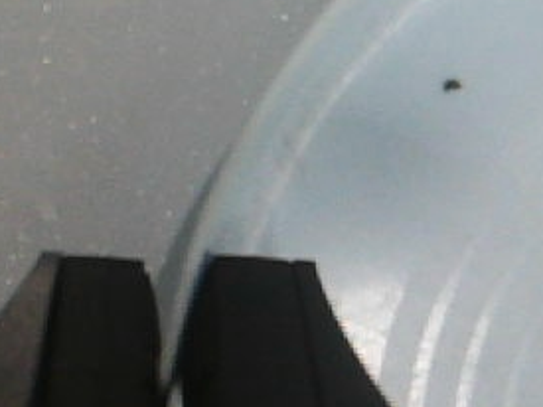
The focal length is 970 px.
<question>Distance of point x=310, y=317 from the lens (cm)?</question>
<answer>10.3</answer>
<question>How far off is point x=64, y=192 from whoever took this picture (cm)?</question>
<answer>12.0</answer>
<question>is point x=506, y=326 closer than 8cm to the camera
Yes or no?</question>
<answer>No.</answer>
<question>Distance of point x=70, y=186 from the lens (cm)?</question>
<answer>12.0</answer>
